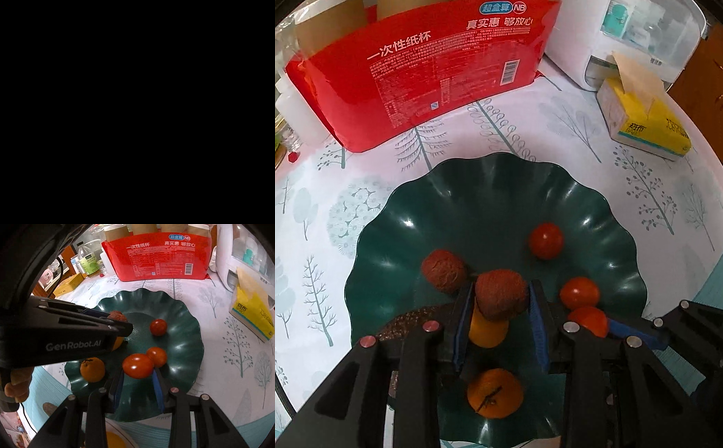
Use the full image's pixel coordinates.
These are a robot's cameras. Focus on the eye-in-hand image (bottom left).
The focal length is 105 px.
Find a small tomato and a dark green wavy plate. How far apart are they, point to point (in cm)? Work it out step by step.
Small tomato: at (157, 356), depth ~ 13.1 cm
Dark green wavy plate: at (187, 334), depth ~ 14.7 cm
Gap across the image ~ 5.8 cm
Depth gap = 14.7 - 13.1 = 1.6 cm
Distance = sqrt(gap across the image**2 + depth gap**2) = sqrt(5.8**2 + 1.6**2) = 6.0 cm
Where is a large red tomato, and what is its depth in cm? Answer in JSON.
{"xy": [137, 365], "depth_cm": 10.8}
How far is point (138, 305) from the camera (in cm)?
20.7
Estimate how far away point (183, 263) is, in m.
0.20
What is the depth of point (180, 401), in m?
0.06
